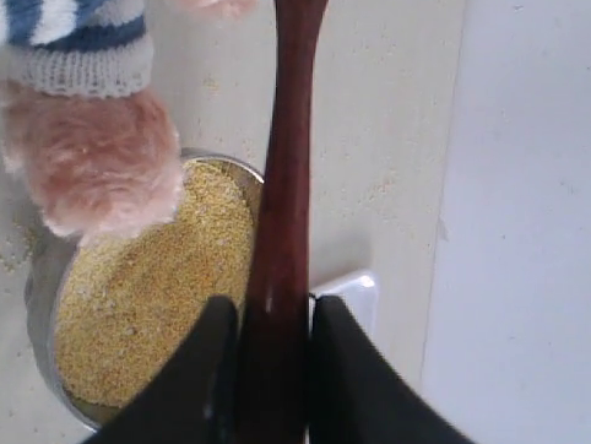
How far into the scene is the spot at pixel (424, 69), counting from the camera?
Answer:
It's roughly 53 cm from the lens.
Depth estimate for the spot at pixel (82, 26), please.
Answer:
The camera is 16 cm from the spot at pixel (82, 26).
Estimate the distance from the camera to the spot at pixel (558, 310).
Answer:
About 57 cm from the camera.
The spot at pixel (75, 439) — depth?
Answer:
Maybe 35 cm.
